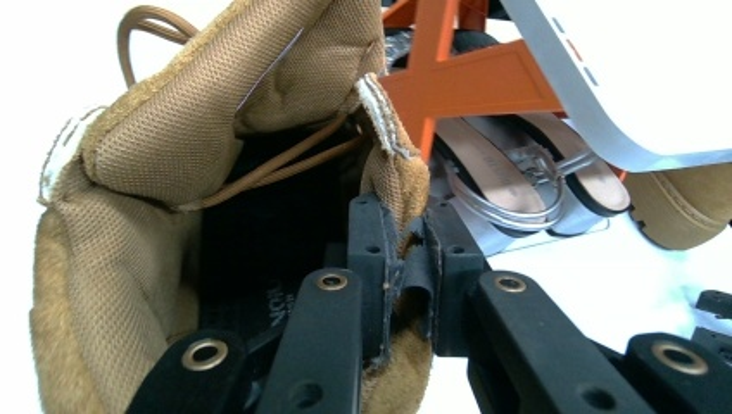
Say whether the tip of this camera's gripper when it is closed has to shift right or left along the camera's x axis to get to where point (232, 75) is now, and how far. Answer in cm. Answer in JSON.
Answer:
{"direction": "left", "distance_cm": 4.2}

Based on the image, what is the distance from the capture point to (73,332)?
3.07 inches

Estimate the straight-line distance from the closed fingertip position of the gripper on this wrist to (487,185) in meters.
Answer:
0.16

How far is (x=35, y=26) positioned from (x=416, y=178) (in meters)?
0.32

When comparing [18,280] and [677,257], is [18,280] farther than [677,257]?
No

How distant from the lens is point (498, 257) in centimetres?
29.9

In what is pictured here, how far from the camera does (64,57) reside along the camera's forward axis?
26.1 cm

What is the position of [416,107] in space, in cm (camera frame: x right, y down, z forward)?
(3.1, -6.1, 23.0)

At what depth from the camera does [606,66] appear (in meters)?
0.14

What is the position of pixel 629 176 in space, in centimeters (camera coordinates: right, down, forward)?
(27.9, -3.2, 39.5)

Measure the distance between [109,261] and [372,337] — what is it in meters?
0.06

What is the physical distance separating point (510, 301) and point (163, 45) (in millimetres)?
327

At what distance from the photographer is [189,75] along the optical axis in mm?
87

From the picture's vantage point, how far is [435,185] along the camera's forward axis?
0.903 feet

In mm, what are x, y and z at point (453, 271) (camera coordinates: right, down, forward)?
(19, 14, 81)

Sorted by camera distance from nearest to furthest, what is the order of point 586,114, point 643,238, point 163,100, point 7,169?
point 163,100, point 586,114, point 7,169, point 643,238

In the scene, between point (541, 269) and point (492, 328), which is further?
point (541, 269)

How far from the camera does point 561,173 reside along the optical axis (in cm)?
25.6

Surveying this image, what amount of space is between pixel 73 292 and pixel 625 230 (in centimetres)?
45.1

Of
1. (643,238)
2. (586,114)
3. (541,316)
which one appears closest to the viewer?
(541,316)

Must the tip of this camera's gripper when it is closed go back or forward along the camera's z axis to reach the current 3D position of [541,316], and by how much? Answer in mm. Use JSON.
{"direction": "back", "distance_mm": 50}

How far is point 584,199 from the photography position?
29.2 centimetres

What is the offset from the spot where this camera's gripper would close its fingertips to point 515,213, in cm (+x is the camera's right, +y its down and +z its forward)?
(8.6, -0.4, 12.6)

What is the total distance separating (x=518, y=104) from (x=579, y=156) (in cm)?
14.6

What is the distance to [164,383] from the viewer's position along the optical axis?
5.2cm

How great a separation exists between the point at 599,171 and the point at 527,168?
0.07 metres
